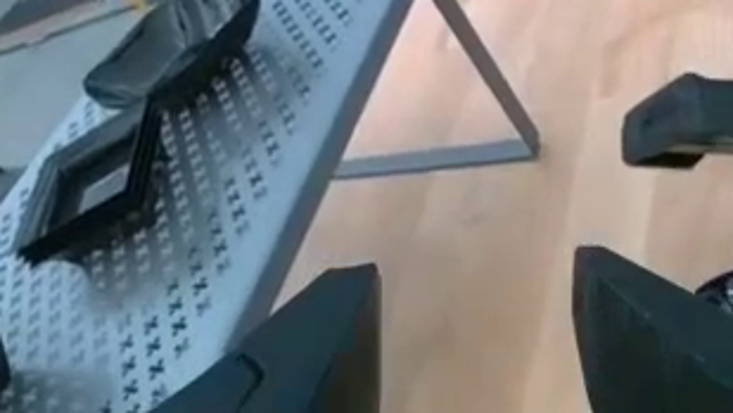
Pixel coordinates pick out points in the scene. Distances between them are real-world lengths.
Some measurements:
The distance from the spot at 48,276 to the spot at 463,359 is 7.7 in.
Of the two, the spot at 542,305 and the spot at 266,380, the farther is the spot at 542,305.
Between the spot at 430,309 and the spot at 48,276, the greater distance from the camera belongs to the spot at 430,309.
The z-distance from the camera to the spot at 463,359 is 15.1 in.
Between the spot at 437,126 and the spot at 670,176, the object deeper in the scene is the spot at 437,126.
The 3D distance between the spot at 437,126 and the spot at 542,305 comes to 6.7 in.
The estimated distance from the spot at 430,309 to the spot at 670,176 is 5.6 in.
